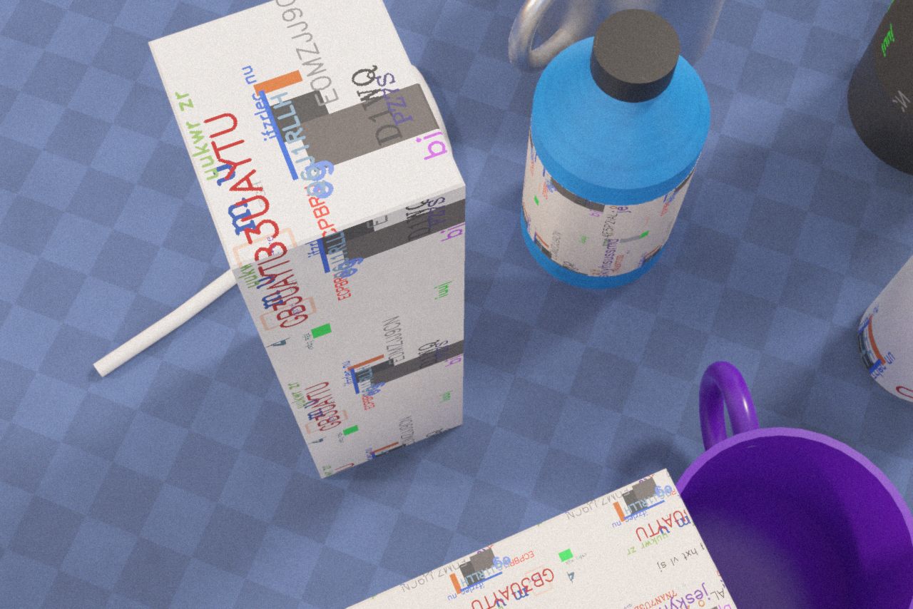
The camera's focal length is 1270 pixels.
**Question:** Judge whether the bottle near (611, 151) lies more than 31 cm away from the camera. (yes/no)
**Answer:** Yes

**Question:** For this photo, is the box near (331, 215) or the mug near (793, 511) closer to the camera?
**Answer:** The box is closest.

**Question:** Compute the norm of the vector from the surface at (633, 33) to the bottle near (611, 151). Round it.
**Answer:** Close to 4 cm.

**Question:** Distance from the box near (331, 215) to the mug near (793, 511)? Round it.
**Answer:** Somewhere around 28 cm.

